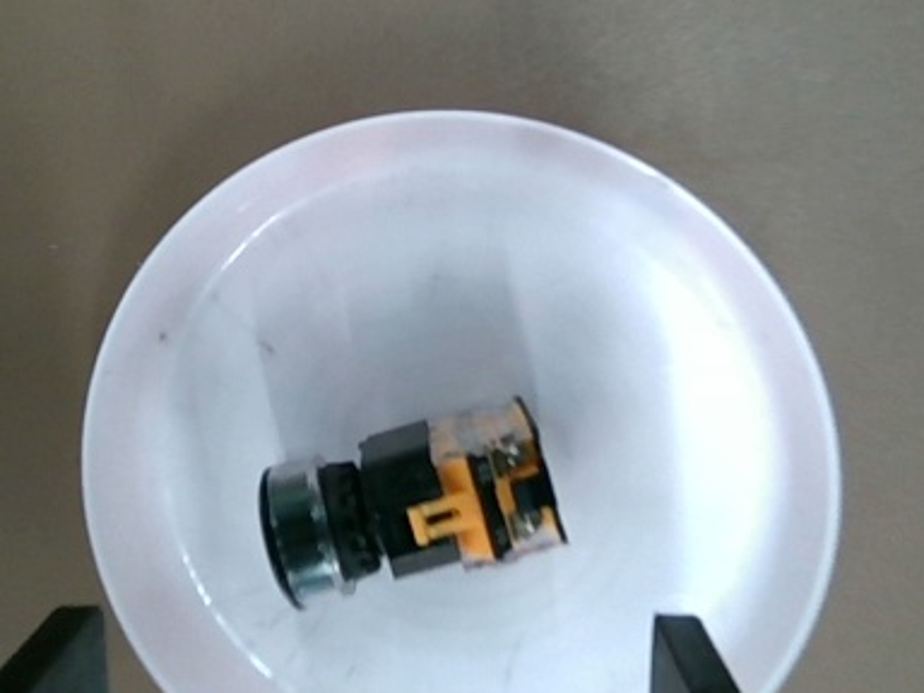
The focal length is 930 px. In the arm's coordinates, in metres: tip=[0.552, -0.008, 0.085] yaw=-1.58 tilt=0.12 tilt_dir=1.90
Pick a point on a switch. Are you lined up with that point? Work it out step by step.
Switch: at (419, 508)
Where the gripper would land: (423, 527)
Error right in the picture ≈ -0.001 m
Error up in the picture ≈ 0.005 m
Picture right, in the arm's axes = (cos(yaw), sin(yaw)) = (cos(-1.58), sin(-1.58)) = (-0.009, -1.000)
Picture up, in the arm's axes = (-sin(yaw), cos(yaw)) = (1.000, -0.009)
Move = error right · picture right + error up · picture up = -0.001 · (-0.009, -1.000) + 0.005 · (1.000, -0.009) = (0.005, 0.001) m
Target = tip + move = (0.552, -0.008) + (0.005, 0.001) = (0.557, -0.007) m
Distance to move = √(0.005² + 0.001²) = 0.005 m
Lined up (within 0.02 m)? 0.005 < 0.02, so yes
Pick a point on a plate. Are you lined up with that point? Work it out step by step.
Plate: at (395, 200)
Where the gripper would land: (423, 527)
Error right in the picture ≈ -0.011 m
Error up in the picture ≈ 0.072 m
Picture right, in the arm's axes = (cos(yaw), sin(yaw)) = (cos(-1.58), sin(-1.58)) = (-0.009, -1.000)
Picture up, in the arm's axes = (-sin(yaw), cos(yaw)) = (1.000, -0.009)
Move = error right · picture right + error up · picture up = -0.011 · (-0.009, -1.000) + 0.072 · (1.000, -0.009) = (0.072, 0.010) m
Target = tip + move = (0.552, -0.008) + (0.072, 0.010) = (0.624, 0.002) m
Distance to move = √(0.072² + 0.010²) = 0.073 m
Lined up (within 0.02 m)? 0.073 ≥ 0.02, so no
